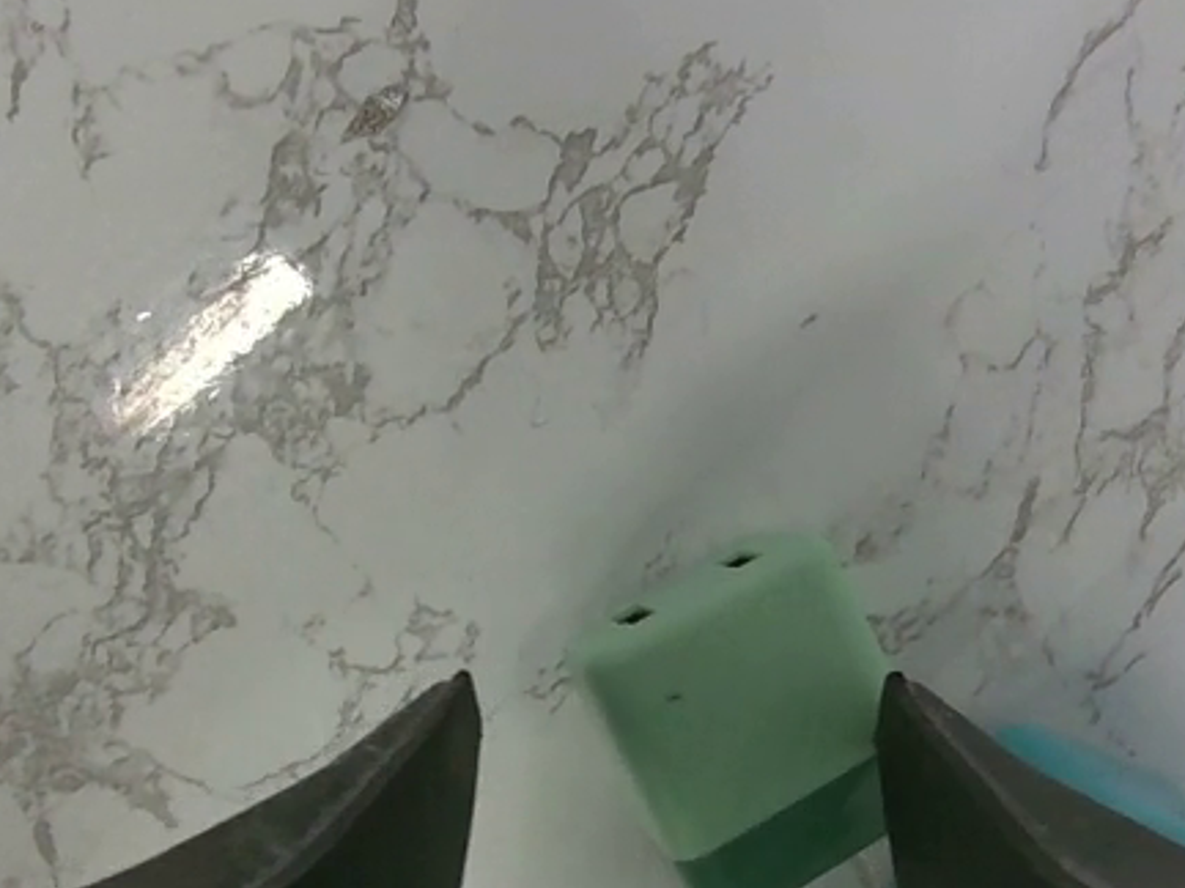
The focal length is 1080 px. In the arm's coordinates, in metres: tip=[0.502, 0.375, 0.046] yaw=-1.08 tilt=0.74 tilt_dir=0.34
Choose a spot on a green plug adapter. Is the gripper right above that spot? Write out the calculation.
Green plug adapter: pixel (741, 713)
Spot straight below the gripper: (675, 711)
Error right in the picture ≈ 0.009 m
Error up in the picture ≈ 0.000 m
Picture right, in the arm's axes = (cos(yaw), sin(yaw)) = (cos(-1.08), sin(-1.08)) = (0.471, -0.882)
Picture up, in the arm's axes = (-sin(yaw), cos(yaw)) = (0.882, 0.471)
Move = error right × picture right + error up × picture up = 0.009 × (0.471, -0.882) + 0.000 × (0.882, 0.471) = (0.004, -0.008) m
Target = tip + move = (0.502, 0.375) + (0.004, -0.008) = (0.506, 0.367) m
Distance to move = √(0.004² + (-0.008)²) = 0.009 m
Lined up (within 0.02 m)? 0.009 < 0.02, so yes
